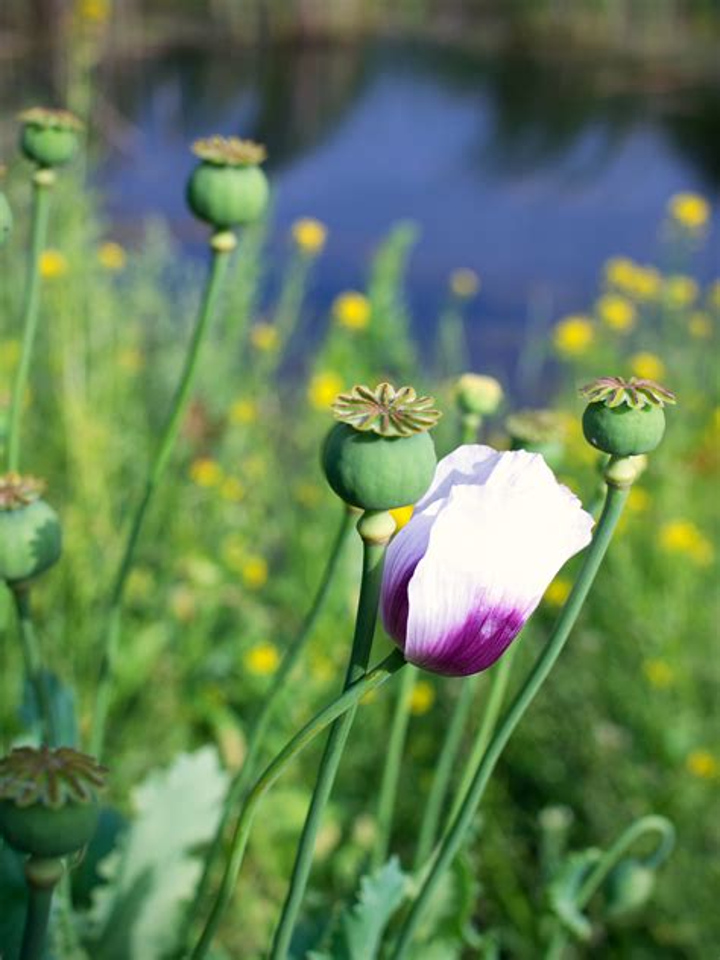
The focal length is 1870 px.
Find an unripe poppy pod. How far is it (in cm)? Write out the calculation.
Position in the image: (228, 183)
Endpoints: (227, 228), (230, 137)
Apparent span = √((230 - 227)² + (228 - 137)²) = 91 px
True span ≈ 3.6 cm
Distance from the camera = focal length × true span / apparent span = 1870 × 3.6 / 91 = 74.0 cm
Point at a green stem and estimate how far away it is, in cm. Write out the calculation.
Position in the image: (154, 479)
Endpoints: (90, 748), (222, 233)
Apparent span = √((222 - 90)² + (748 - 233)²) = 532 px
True span ≈ 21.1 cm
Distance from the camera = focal length × true span / apparent span = 1870 × 21.1 / 532 = 74.2 cm
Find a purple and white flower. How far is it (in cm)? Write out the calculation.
Position in the image: (479, 558)
Endpoints: (412, 661), (540, 457)
Apparent span = √((540 - 412)² + (661 - 457)²) = 241 px
True span ≈ 7.0 cm
Distance from the camera = focal length × true span / apparent span = 1870 × 7.0 / 241 = 54.3 cm
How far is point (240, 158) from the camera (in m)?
0.743
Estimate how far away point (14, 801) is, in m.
0.511
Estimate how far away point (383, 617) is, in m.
0.561
